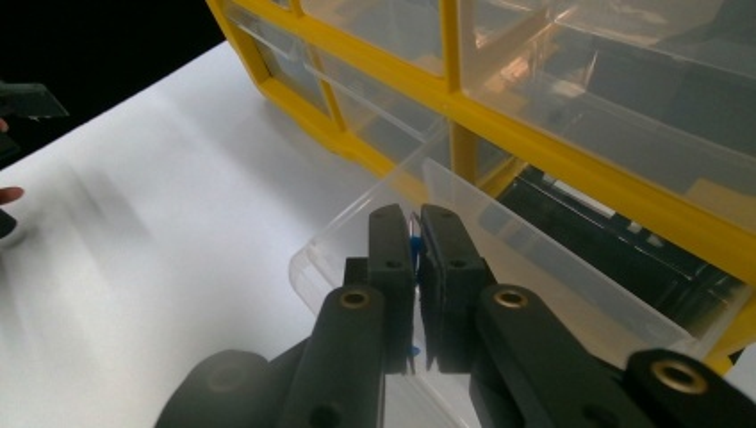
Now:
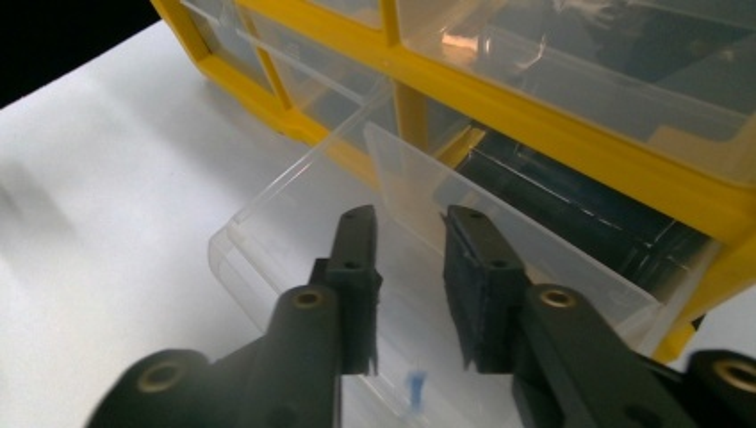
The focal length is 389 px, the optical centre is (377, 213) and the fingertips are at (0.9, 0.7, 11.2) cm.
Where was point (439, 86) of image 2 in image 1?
[493, 130]
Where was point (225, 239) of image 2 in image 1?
[304, 258]
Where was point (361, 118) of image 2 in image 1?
[421, 155]
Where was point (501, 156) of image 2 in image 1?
[544, 183]
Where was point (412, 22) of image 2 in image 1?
[471, 72]
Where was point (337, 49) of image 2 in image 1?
[400, 89]
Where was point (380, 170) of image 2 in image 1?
[433, 196]
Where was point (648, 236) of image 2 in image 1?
[688, 268]
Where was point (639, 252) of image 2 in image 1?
[679, 284]
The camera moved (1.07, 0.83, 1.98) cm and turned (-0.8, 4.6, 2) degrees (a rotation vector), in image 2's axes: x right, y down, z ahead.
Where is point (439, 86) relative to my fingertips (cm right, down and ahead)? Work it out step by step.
Same point in image 1: (493, 130)
Lens distortion: small
With the camera's turn undone = (493, 130) rotated by (0.8, -4.6, -2) degrees = (457, 123)
Shift in y = 123 - 86 = 37 px
Pixels from centre = 123 - 213 = -90 px
Depth = (focal length * move down - pixels from centre * move ahead) / shift = (389 * 0.83 - (-90) * 1.98) / 37 = (322.87 - (-178.2)) / 37 = 501.07 / 37 = 13.5 cm
Right of the camera = (x - centre x) * depth / focal length = (439 - 377) * 13.5 / 389 = 2.2 cm
Down from the camera = (y - centre y) * depth / focal length = (86 - 213) * 13.5 / 389 = -4.4 cm
From the fingertips = (right, down, depth) - fingertips = (2.2, -4.4, 13.5) - (0.9, 0.7, 11.2) = (1.3, -5.1, 2.3) cm
Between the fingers? no
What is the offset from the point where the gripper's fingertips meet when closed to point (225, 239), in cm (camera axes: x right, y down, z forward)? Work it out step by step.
Same point in image 1: (304, 258)
Lens distortion: small
With the camera's turn undone = (304, 258) rotated by (0.8, -4.6, -2) degrees = (273, 256)
Shift in x = 273 - 225 = 48 px
Pixels from centre = 273 - 377 = -104 px
Depth = (focal length * move right - pixels from centre * move ahead) / shift = (389 * 1.07 - (-104) * 1.98) / 48 = (416.23 - (-205.92)) / 48 = 622.15 / 48 = 13.0 cm
Right of the camera = (x - centre x) * depth / focal length = (225 - 377) * 13.0 / 389 = -5.1 cm
Down from the camera = (y - centre y) * depth / focal length = (239 - 213) * 13.0 / 389 = 0.9 cm
From the fingertips = (right, down, depth) - fingertips = (-5.1, 0.9, 13.0) - (0.9, 0.7, 11.2) = (-6.0, 0.2, 1.8) cm
Between the fingers? no
